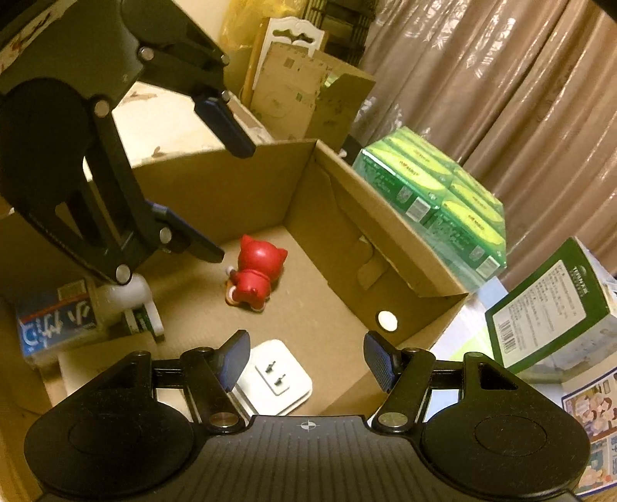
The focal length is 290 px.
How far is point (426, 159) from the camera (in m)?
0.400
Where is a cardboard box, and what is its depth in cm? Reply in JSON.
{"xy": [356, 262], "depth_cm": 28.5}
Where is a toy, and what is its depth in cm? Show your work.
Pixel: (260, 258)
Opposite edges: (238, 304), (267, 242)
Apparent size = √((267 − 238)² + (304 − 242)²) = 68 px
Real size ≈ 6.2 cm
Distance from the camera = focal length × real size ÷ apparent size = 290 × 6.2 ÷ 68 = 26.4 cm
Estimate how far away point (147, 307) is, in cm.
21.4
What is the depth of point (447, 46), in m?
0.992
